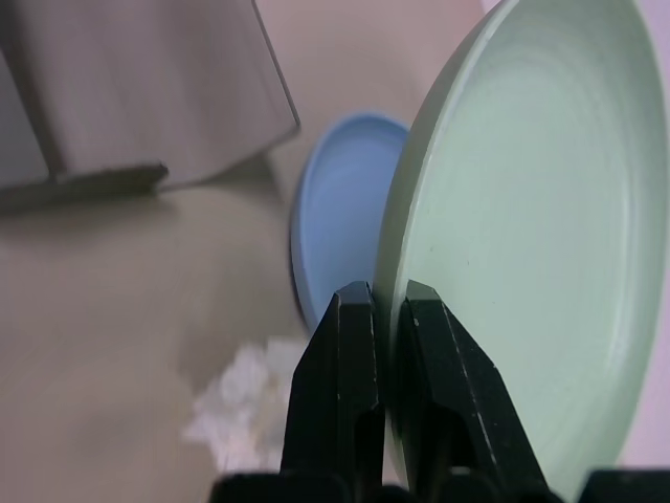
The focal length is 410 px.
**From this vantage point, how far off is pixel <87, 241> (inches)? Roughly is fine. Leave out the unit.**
6

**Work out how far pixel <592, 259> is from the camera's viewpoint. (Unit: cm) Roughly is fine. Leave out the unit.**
18

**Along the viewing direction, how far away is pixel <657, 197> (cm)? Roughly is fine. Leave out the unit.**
19

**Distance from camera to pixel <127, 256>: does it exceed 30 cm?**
No

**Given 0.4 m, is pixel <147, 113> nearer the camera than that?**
Yes

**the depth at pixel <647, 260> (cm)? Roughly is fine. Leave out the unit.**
19

